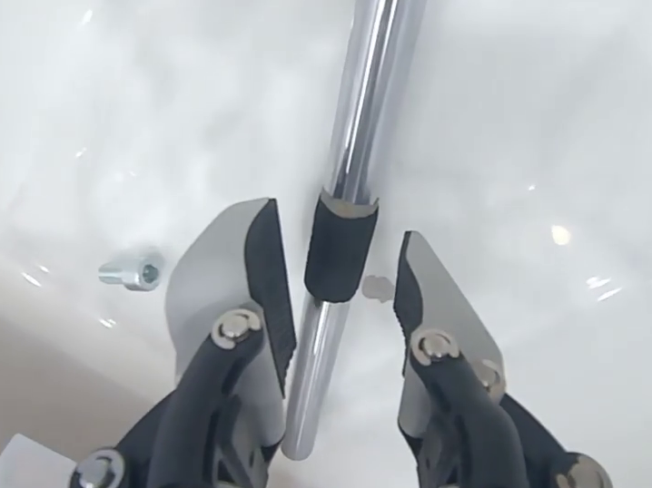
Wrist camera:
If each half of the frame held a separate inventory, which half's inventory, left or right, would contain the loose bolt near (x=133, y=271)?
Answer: left
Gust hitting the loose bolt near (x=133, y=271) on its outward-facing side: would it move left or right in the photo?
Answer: right
